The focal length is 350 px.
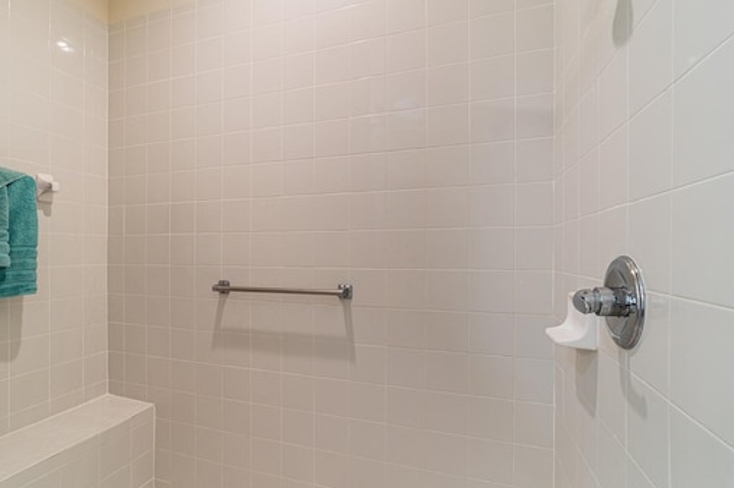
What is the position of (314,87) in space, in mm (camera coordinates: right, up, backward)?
(-209, 602, -1342)

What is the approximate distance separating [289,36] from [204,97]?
0.45 metres

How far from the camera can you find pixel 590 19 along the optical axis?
838 millimetres

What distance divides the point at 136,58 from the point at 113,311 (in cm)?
120

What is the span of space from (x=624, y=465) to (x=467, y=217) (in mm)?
750

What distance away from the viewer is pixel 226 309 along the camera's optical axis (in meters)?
1.44

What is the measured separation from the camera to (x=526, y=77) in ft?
3.80

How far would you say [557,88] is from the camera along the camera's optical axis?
112 centimetres

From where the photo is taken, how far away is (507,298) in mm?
1172

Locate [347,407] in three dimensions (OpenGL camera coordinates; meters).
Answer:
(-0.08, -0.62, -1.29)

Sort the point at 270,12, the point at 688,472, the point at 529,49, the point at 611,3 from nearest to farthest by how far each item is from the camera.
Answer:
the point at 688,472
the point at 611,3
the point at 529,49
the point at 270,12

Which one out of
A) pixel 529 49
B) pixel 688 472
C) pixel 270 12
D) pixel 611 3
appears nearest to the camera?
pixel 688 472

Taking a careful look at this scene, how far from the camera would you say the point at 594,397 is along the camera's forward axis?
0.81 m

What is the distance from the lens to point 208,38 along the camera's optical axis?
1474 mm

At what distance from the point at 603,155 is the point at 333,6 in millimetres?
1097

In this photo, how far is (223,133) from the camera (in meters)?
1.45

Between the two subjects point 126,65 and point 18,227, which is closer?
point 18,227

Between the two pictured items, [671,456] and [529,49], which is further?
[529,49]

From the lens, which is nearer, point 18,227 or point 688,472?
point 688,472

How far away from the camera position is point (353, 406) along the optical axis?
4.23 ft

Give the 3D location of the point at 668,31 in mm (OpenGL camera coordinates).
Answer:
(426, 303, -530)

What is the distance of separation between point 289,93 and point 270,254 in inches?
25.4

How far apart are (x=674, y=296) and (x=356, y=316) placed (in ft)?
3.06
